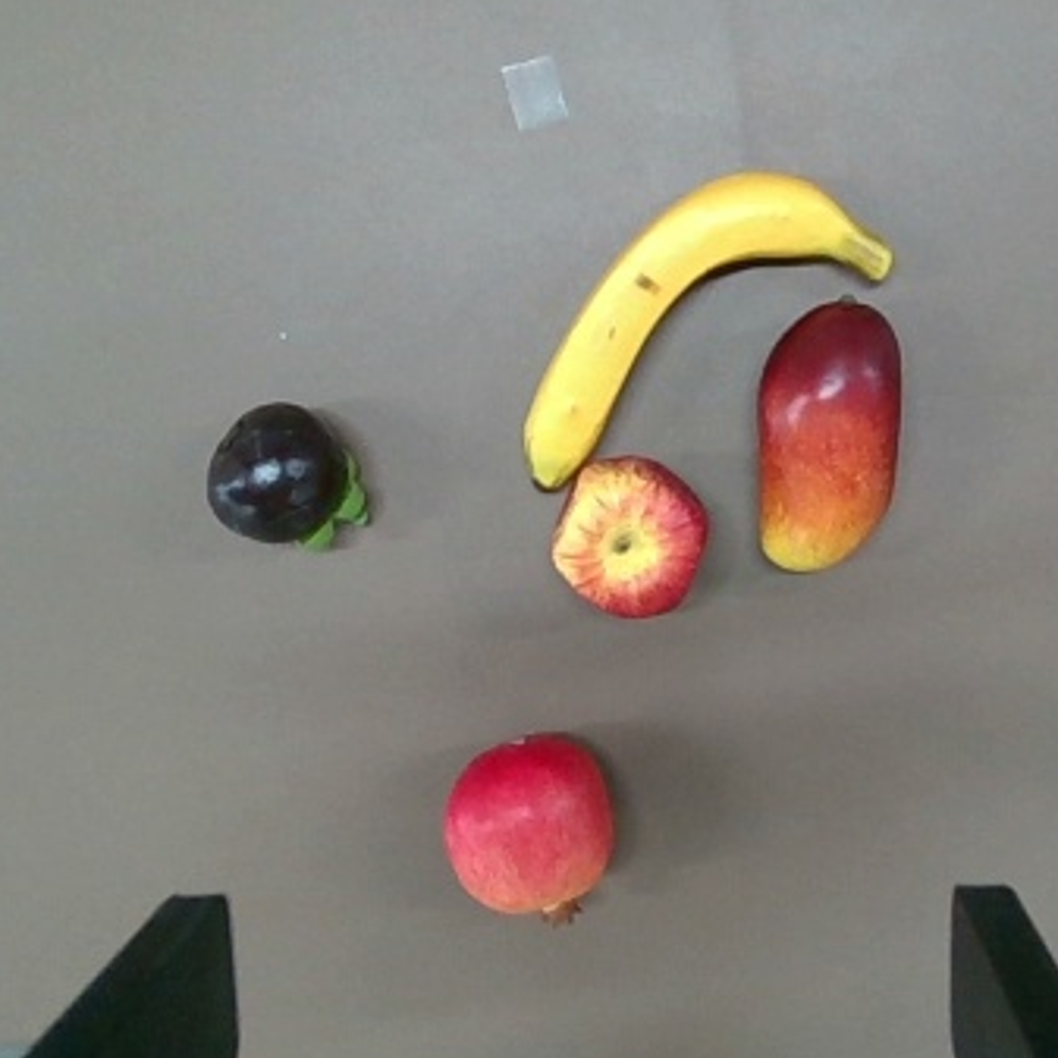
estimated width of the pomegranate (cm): 7.7
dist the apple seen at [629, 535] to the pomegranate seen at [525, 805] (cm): 13.0
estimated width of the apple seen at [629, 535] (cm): 6.4
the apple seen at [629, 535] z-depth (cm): 52.5
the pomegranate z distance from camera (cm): 53.9
